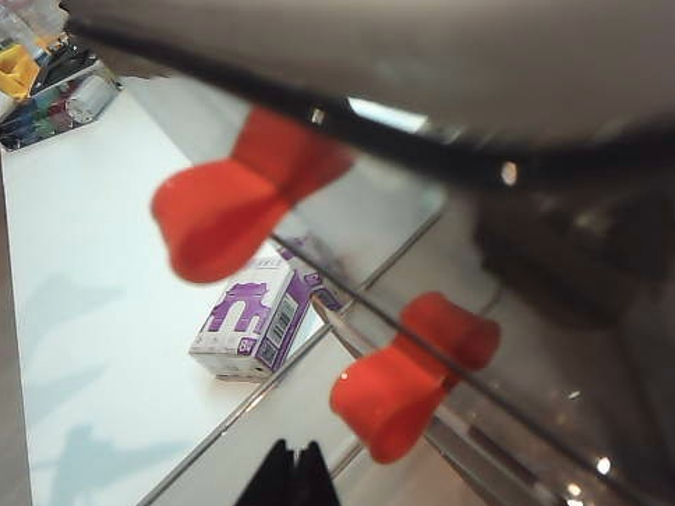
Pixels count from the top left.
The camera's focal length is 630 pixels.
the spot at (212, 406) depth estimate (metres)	0.390
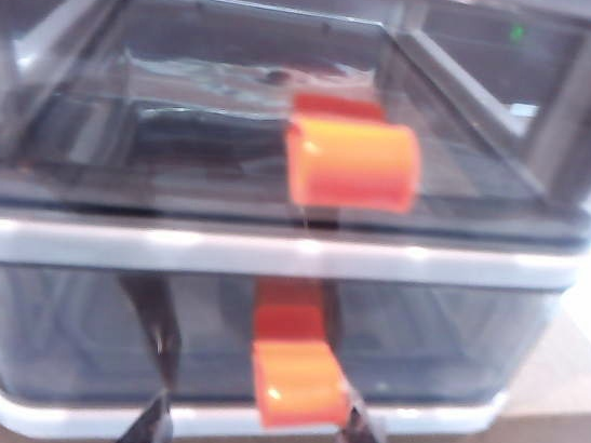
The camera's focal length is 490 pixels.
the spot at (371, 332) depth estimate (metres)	0.115
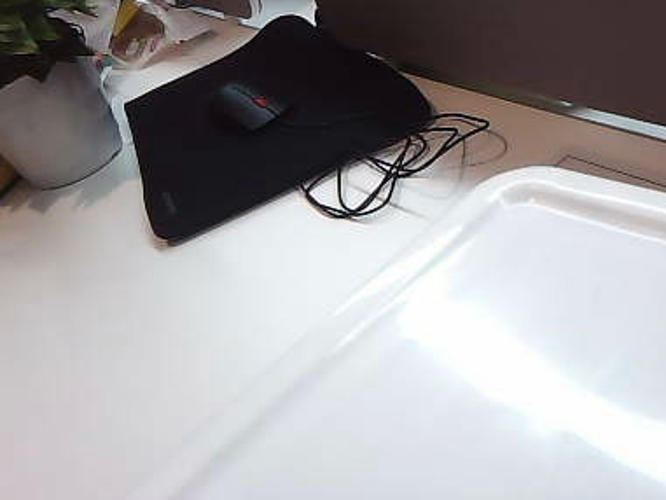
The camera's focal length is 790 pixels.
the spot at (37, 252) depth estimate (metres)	0.839
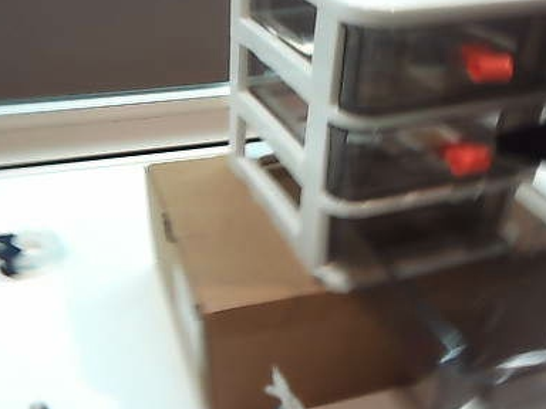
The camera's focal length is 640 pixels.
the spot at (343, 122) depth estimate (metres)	0.313
